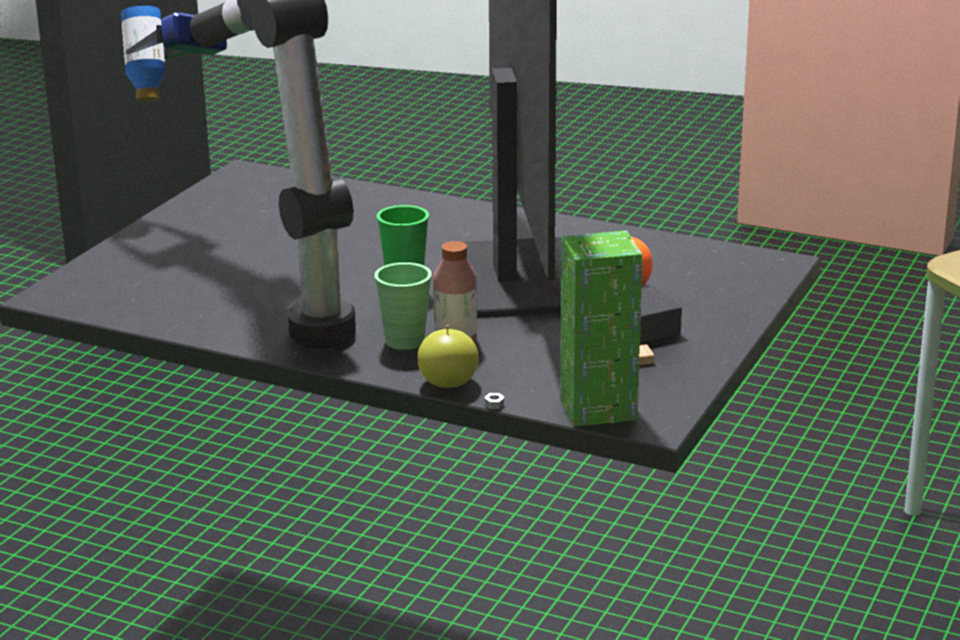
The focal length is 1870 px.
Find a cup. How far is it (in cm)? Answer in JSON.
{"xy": [403, 234], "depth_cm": 236.5}
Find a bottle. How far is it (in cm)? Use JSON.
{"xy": [144, 60], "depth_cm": 255.9}
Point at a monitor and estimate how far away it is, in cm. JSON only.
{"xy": [521, 163], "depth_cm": 232.3}
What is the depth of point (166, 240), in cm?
258.3
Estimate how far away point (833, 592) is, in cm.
296.5
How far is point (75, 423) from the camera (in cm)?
349.0
